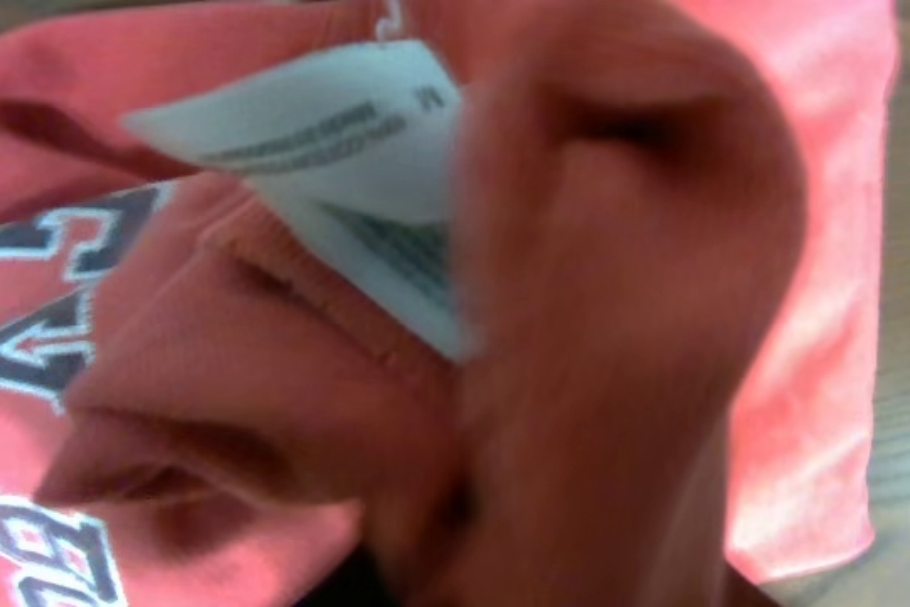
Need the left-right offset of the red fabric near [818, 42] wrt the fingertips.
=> right by 9.2 centimeters
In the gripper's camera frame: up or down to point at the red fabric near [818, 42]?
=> up
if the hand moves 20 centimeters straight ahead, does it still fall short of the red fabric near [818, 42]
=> no
